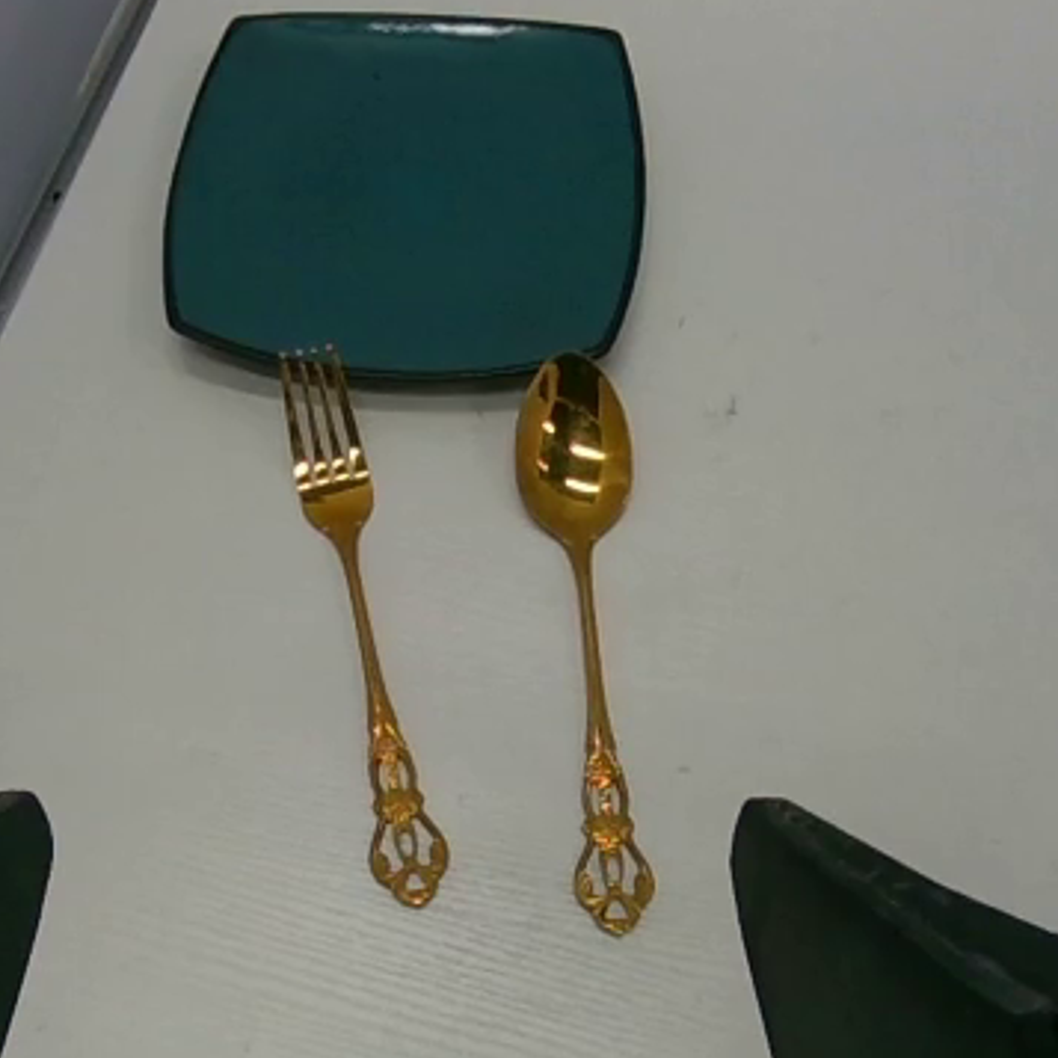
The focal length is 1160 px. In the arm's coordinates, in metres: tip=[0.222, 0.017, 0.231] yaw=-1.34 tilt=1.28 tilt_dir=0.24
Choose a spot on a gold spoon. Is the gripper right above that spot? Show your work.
Gold spoon: pixel (573, 425)
Where the gripper would land: (428, 1027)
Gap right in the image ≈ 0.050 m
Gap up in the image ≈ 0.199 m
Image right, in the arm's axes = (cos(yaw), sin(yaw)) = (cos(-1.34), sin(-1.34)) = (0.229, -0.973)
Image up, in the arm's axes = (-sin(yaw), cos(yaw)) = (0.973, 0.229)
Move = gap right · image right + gap up · image up = 0.050 · (0.229, -0.973) + 0.199 · (0.973, 0.229) = (0.205, -0.003) m
New position = tip + move = (0.222, 0.017) + (0.205, -0.003) = (0.427, 0.014) m
Length of the move = √(0.205² + (-0.003)²) = 0.205 m
Lined up (within 0.02 m)? 0.205 ≥ 0.02, so no
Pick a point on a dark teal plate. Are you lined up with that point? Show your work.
Dark teal plate: pixel (407, 194)
Where the gripper would land: (428, 1027)
Gap right in the image ≈ -0.010 m
Gap up in the image ≈ 0.312 m
Image right, in the arm's axes = (cos(yaw), sin(yaw)) = (cos(-1.34), sin(-1.34)) = (0.229, -0.973)
Image up, in the arm's axes = (-sin(yaw), cos(yaw)) = (0.973, 0.229)
Move = gap right · image right + gap up · image up = -0.010 · (0.229, -0.973) + 0.312 · (0.973, 0.229) = (0.301, 0.081) m
New position = tip + move = (0.222, 0.017) + (0.301, 0.081) = (0.523, 0.098) m
Length of the move = √(0.301² + 0.081²) = 0.312 m
Lined up (within 0.02 m)? 0.312 ≥ 0.02, so no
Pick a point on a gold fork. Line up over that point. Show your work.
Gold fork: pixel (407, 854)
Where the gripper would land: (428, 1027)
Gap right in the image ≈ -0.007 m
Gap up in the image ≈ 0.055 m
Image right, in the arm's axes = (cos(yaw), sin(yaw)) = (cos(-1.34), sin(-1.34)) = (0.229, -0.973)
Image up, in the arm's axes = (-sin(yaw), cos(yaw)) = (0.973, 0.229)
Move = gap right · image right + gap up · image up = -0.007 · (0.229, -0.973) + 0.055 · (0.973, 0.229) = (0.052, 0.019) m
New position = tip + move = (0.222, 0.017) + (0.052, 0.019) = (0.274, 0.036) m
Length of the move = √(0.052² + 0.019²) = 0.055 m
Lined up to begin with (within 0.02 m)? 0.055 ≥ 0.02, so no
